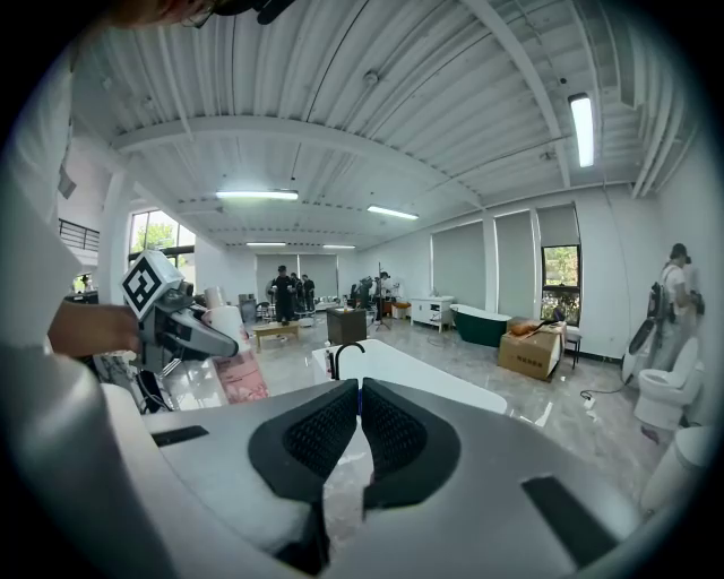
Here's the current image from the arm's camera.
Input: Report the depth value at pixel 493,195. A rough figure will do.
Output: About 264 centimetres from the camera.
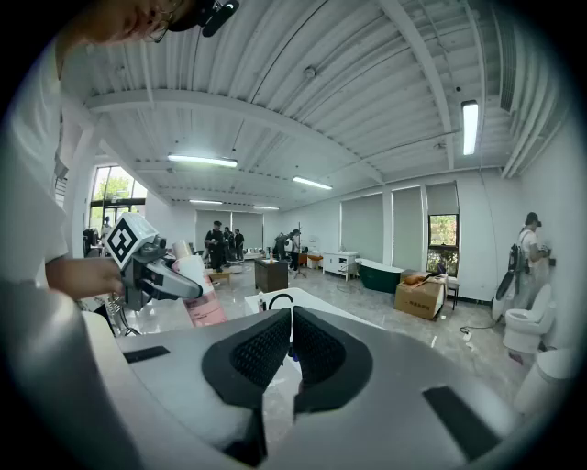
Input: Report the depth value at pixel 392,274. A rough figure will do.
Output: About 265 centimetres from the camera.
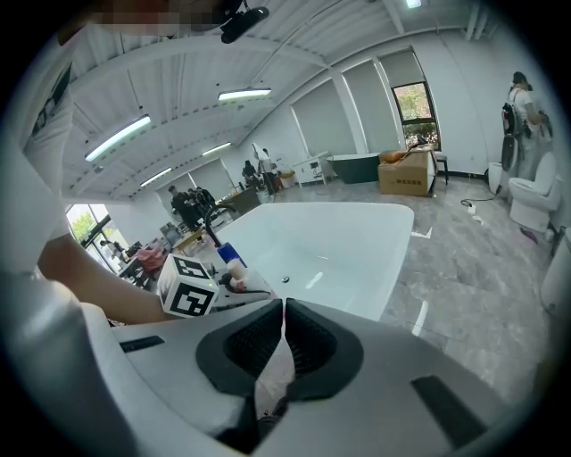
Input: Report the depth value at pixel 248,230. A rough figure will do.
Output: About 146 centimetres from the camera.
